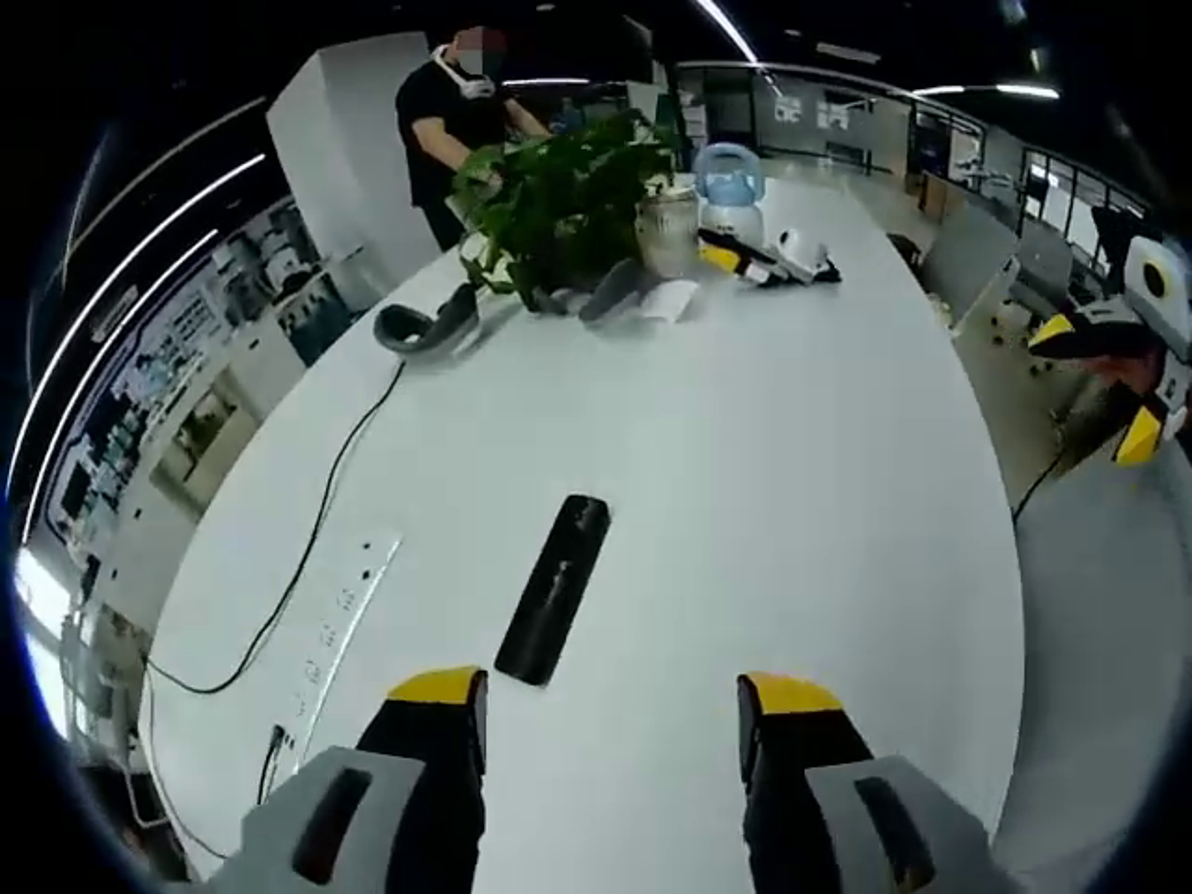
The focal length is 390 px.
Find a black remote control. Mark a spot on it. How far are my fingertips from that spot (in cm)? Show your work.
Where the fingertips would meet: at (608, 628), depth ≈ 12.4 cm
Black remote control: at (555, 587), depth ≈ 27.3 cm
Ahead = object depth - fingertip depth = 27.3 - 12.4 = 14.9 cm
Right of the fingertips ≈ -4.1 cm
Down from the fingertips ≈ 2.9 cm
Straight-line distance = sqrt(ahead^2 + right^2 + down^2) = sqrt(14.9^2 + (-4.1)^2 + 2.9^2) = 15.7 cm
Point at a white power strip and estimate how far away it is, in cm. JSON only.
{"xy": [336, 624], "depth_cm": 28.7}
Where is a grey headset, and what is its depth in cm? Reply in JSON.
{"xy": [425, 326], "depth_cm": 52.2}
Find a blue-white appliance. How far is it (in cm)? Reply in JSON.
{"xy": [727, 179], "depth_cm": 47.6}
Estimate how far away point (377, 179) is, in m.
1.354
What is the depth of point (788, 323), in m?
0.437
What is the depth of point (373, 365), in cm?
56.6
